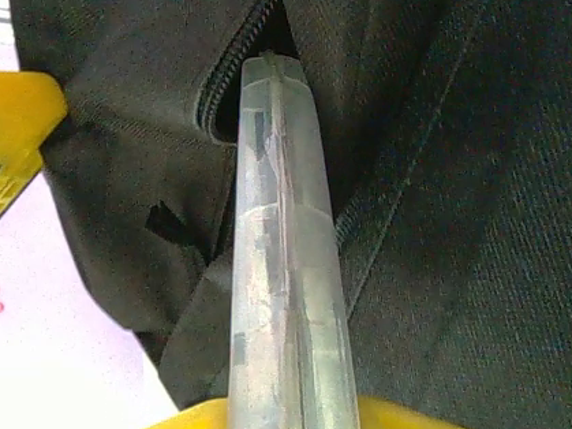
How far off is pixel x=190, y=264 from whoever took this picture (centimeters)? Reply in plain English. Measured from the camera, pixel x=190, y=264 is 19.9 cm away.
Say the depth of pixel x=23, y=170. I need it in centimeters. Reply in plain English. The distance from the camera to pixel x=23, y=170 is 18.6 cm.
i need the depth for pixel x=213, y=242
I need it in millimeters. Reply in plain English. In this image, the depth of pixel x=213, y=242 is roughly 190 mm.
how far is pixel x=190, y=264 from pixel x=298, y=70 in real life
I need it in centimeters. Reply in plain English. The real-world distance between pixel x=298, y=70 and pixel x=190, y=264 is approximately 10.4 cm.
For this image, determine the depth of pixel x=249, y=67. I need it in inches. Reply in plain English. The camera is separated from pixel x=249, y=67 by 4.6 in.
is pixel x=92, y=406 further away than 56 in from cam No
